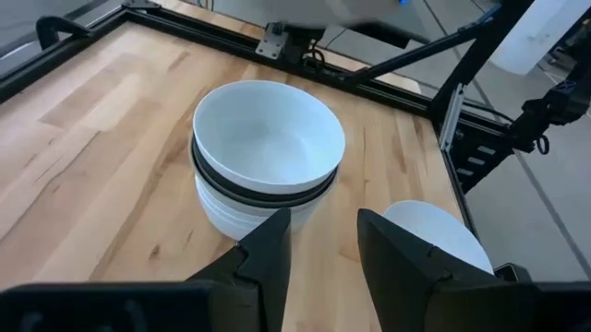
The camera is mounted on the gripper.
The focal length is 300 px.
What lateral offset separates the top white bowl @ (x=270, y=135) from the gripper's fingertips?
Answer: Left by 4.6 cm
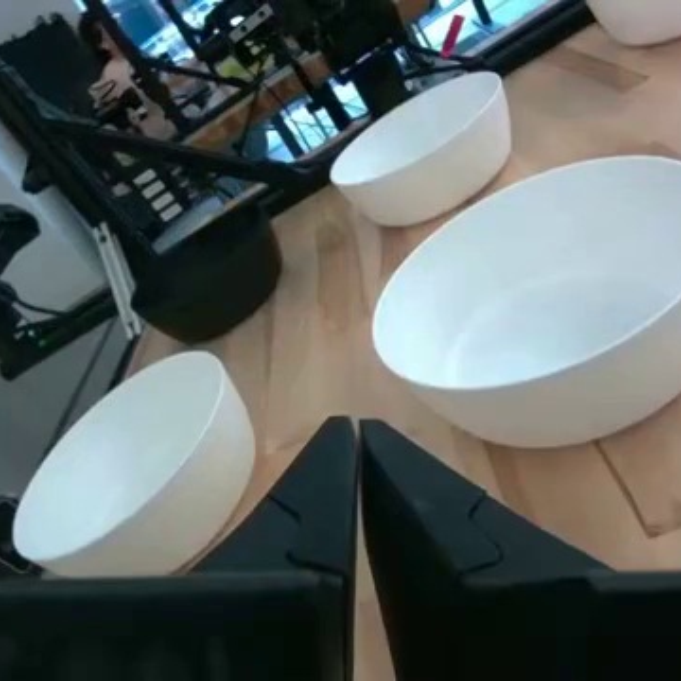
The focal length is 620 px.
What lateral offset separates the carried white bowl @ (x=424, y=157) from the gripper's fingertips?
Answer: Right by 7.2 cm
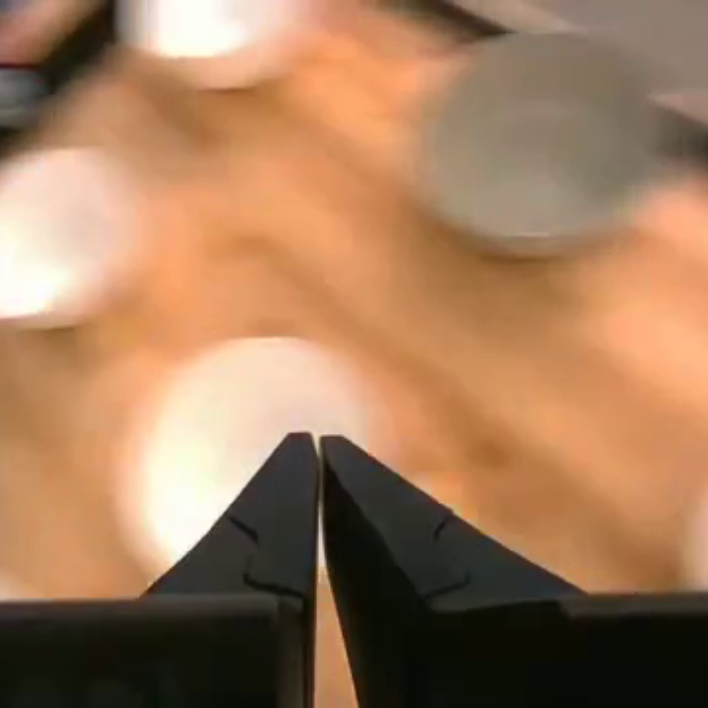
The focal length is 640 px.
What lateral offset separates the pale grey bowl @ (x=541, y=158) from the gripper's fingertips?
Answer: Right by 18.4 cm
